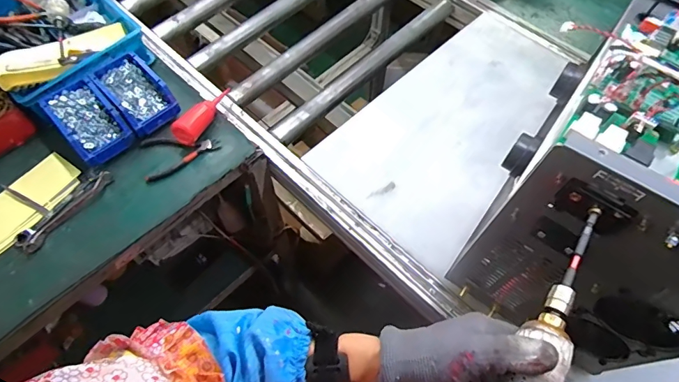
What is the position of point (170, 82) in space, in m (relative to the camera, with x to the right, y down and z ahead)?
(-0.373, -0.237, 0.934)

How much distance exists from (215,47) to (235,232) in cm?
48.2

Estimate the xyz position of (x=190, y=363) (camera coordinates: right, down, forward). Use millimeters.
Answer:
(-124, 143, 342)

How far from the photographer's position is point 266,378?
1.109 ft

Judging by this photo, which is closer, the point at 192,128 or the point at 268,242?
the point at 192,128

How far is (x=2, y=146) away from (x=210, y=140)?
1.286 ft

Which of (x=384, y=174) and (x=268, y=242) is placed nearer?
(x=384, y=174)

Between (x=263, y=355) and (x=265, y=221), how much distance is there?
0.772 m

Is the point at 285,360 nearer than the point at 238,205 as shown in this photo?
Yes

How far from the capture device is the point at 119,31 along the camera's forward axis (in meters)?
0.896

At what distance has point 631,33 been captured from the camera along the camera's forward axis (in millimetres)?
591

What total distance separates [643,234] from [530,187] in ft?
0.338

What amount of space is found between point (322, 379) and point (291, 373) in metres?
0.027

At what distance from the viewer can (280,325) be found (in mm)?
374

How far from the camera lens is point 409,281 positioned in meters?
0.733

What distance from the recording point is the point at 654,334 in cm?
48.4

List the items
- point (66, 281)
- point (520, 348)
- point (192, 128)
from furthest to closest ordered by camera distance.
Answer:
point (192, 128)
point (66, 281)
point (520, 348)

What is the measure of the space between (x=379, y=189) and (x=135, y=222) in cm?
44.4

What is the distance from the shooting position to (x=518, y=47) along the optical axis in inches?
39.08

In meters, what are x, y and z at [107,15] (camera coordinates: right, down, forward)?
(-0.493, -0.371, 0.903)

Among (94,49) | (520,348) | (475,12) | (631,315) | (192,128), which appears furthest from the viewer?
(475,12)

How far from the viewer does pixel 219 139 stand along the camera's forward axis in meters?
0.832

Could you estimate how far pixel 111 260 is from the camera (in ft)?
2.291
